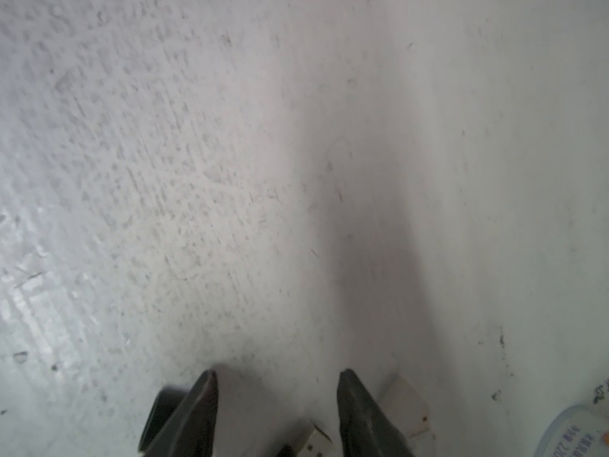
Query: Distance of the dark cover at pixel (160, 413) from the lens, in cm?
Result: ~8.6cm
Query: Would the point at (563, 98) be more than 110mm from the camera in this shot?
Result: yes
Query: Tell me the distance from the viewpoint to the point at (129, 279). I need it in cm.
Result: ~8.2cm
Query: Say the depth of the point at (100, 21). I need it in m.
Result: ~0.075m
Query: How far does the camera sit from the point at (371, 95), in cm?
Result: ~11.5cm
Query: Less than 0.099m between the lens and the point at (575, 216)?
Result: no
